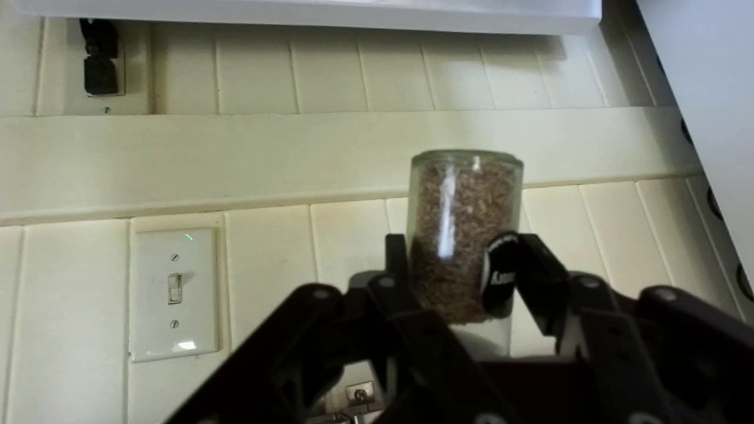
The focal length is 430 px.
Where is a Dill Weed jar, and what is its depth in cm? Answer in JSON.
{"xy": [464, 192], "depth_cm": 14.8}
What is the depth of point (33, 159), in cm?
39.2
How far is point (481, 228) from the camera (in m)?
0.149
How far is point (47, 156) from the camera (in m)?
0.396
